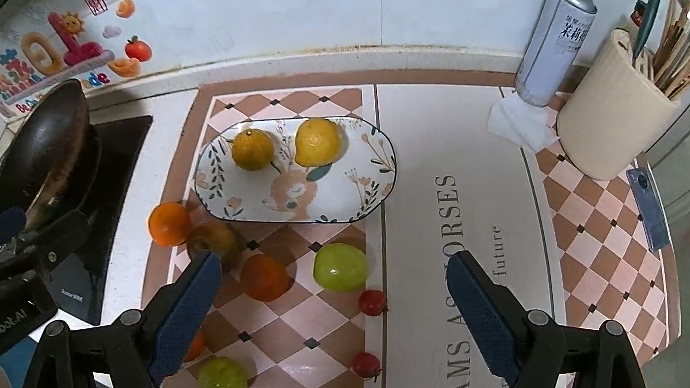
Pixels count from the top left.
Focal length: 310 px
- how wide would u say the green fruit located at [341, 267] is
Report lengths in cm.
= 5.9
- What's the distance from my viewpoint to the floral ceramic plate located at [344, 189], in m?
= 0.400
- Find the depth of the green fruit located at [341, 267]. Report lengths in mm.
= 312
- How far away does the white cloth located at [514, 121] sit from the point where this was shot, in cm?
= 42.0
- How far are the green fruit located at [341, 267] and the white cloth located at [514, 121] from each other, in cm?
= 35.0
